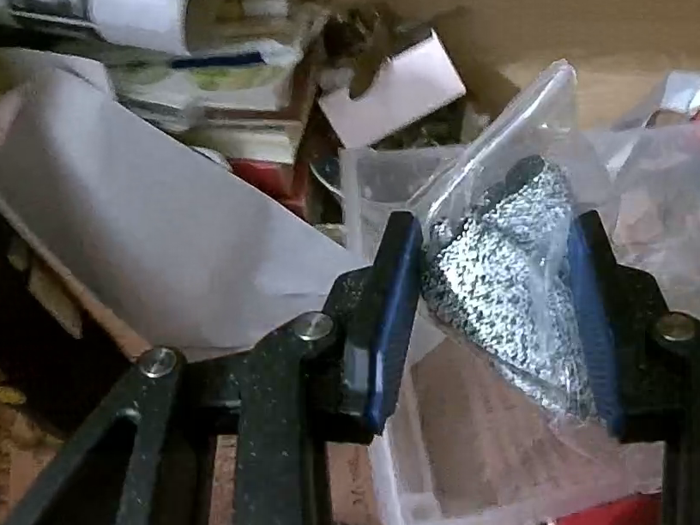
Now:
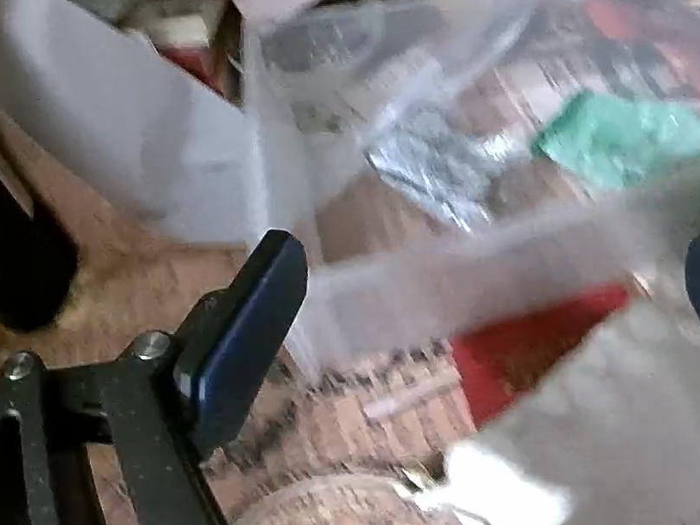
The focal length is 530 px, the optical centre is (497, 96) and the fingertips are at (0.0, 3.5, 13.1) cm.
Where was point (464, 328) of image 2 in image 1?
[571, 508]
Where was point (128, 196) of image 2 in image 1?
[193, 335]
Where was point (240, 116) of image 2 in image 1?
[327, 242]
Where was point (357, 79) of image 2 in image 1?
[459, 206]
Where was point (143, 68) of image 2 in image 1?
[213, 185]
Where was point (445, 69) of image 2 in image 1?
[553, 194]
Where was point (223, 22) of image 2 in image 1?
[308, 131]
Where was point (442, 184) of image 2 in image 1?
[547, 343]
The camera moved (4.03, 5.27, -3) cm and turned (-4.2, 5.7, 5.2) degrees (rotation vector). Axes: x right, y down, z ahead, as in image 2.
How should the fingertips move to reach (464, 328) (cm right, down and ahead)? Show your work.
Same point in image 1: (571, 508)
Lens distortion: too large to triangulate
Depth by eye ≈ 20.6 cm
Right of the camera ≈ -1.4 cm
Down from the camera ≈ 9.7 cm
Offset = (right, down, depth) − fingertips = (-1.4, 9.7, 20.6) − (0.0, 3.5, 13.1) = (-1.4, 6.2, 7.5) cm
Between the fingers? no
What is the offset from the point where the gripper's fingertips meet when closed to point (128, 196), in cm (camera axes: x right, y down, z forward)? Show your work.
Same point in image 1: (193, 335)
Lens distortion: too large to triangulate
Depth by eye ≈ 21.4 cm
Right of the camera ≈ -18.5 cm
Down from the camera ≈ 5.0 cm
Offset = (right, down, depth) − fingertips = (-18.5, 5.0, 21.4) − (0.0, 3.5, 13.1) = (-18.5, 1.5, 8.3) cm
Between the fingers? no
